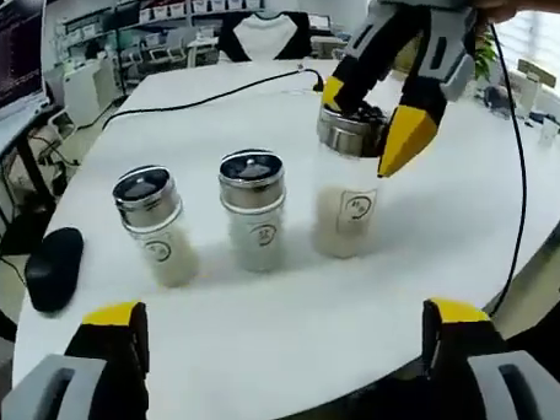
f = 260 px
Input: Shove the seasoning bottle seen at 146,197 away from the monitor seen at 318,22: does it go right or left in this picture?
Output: Left
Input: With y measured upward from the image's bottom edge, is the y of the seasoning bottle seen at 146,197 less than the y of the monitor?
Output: Yes
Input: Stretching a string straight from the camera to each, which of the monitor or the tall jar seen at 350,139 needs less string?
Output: The tall jar
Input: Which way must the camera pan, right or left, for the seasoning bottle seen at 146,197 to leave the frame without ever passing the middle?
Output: Right
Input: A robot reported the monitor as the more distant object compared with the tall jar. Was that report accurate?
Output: Yes
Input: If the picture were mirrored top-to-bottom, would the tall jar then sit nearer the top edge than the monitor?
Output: Yes
